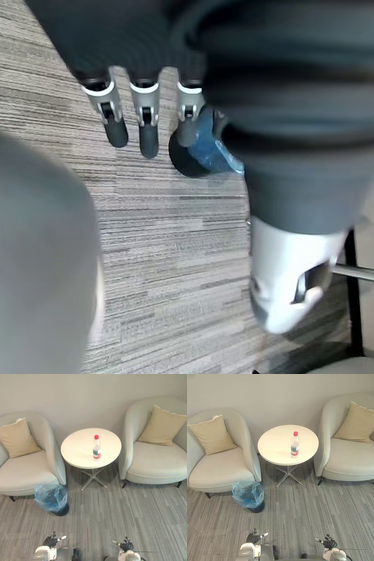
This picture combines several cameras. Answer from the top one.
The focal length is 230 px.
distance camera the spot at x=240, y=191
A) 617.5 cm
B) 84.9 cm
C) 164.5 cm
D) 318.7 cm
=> B
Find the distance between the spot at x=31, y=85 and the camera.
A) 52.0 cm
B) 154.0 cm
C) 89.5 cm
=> A
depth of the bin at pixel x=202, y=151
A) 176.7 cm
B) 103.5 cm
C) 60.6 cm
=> C
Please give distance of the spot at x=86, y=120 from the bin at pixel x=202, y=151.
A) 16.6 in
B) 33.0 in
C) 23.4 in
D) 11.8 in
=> D
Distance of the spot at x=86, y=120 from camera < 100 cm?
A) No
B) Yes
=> B
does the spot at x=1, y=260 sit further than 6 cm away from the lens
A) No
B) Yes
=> B
